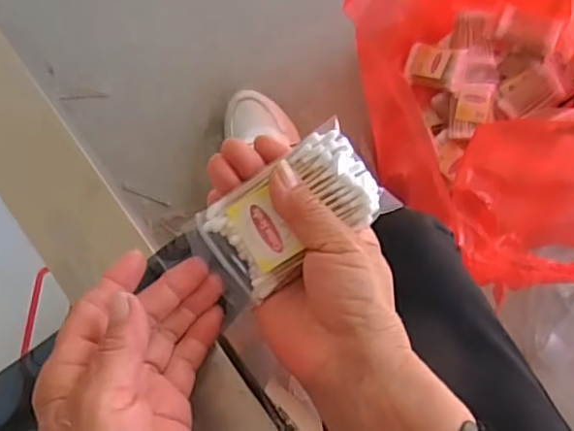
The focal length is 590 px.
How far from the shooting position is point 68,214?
354 mm

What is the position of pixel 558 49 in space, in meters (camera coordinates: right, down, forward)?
(0.345, -0.210, 0.757)

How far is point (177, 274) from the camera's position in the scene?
318 mm

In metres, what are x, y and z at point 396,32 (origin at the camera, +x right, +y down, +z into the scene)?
(0.138, -0.231, 0.751)

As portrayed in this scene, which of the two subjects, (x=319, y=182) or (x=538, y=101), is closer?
(x=319, y=182)

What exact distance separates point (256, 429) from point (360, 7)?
1.763 feet

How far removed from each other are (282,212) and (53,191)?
14.6 centimetres

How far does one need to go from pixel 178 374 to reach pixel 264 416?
0.060 meters

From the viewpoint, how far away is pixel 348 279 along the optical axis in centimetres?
28.4

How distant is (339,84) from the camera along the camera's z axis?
32.41 inches

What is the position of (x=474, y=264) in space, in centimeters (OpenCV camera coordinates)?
(18.3, 4.8, 58.2)

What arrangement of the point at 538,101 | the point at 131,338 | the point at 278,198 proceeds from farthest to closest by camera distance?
the point at 538,101, the point at 278,198, the point at 131,338

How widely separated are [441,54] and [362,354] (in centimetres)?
57.2

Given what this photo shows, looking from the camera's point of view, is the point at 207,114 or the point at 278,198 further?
the point at 207,114

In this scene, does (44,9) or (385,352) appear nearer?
(385,352)

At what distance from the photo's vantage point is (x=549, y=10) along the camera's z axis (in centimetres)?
75.4

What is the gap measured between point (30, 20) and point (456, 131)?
62.1 centimetres

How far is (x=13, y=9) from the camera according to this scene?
2.824 feet

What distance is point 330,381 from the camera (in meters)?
0.281

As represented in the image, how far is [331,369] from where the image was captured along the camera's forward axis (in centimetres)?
28.1

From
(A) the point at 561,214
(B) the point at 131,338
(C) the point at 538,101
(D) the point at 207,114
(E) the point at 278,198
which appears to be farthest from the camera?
(D) the point at 207,114

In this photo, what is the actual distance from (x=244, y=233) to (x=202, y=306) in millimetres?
47

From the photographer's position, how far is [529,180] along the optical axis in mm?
669
